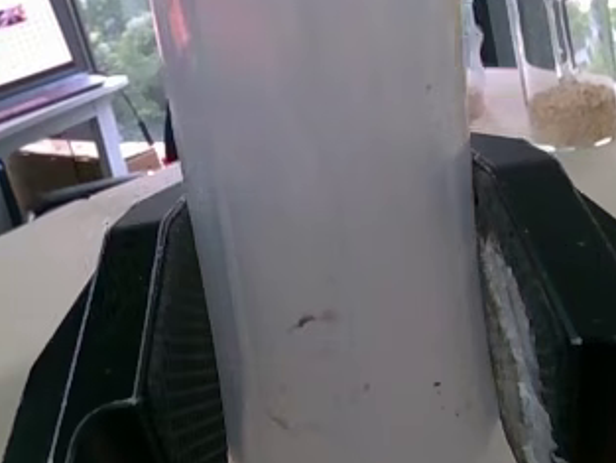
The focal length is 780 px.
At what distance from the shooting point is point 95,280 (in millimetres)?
77

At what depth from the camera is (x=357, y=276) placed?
7.8cm

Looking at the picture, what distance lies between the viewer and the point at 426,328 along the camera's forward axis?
0.082 metres

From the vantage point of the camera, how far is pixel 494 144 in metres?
0.090

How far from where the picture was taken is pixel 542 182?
79 mm

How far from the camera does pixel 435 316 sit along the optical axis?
8.2cm

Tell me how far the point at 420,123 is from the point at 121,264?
0.033 meters

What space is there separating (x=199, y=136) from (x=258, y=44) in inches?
0.48

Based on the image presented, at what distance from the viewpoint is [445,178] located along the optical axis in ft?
0.262

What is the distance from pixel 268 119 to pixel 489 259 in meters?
0.028

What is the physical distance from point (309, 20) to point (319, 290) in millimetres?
26

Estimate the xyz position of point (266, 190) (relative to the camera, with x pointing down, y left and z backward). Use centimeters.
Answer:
(-0.4, 0.4, -7.6)

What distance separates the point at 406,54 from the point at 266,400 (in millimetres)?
39

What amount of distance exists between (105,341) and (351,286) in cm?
2.4

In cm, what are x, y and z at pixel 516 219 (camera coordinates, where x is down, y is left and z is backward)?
(-0.1, -1.9, -7.4)

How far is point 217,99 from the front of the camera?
7.6cm

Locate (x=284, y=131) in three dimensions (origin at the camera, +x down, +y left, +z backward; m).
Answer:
(-0.010, 0.002, -0.074)

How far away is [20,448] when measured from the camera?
2.45 inches
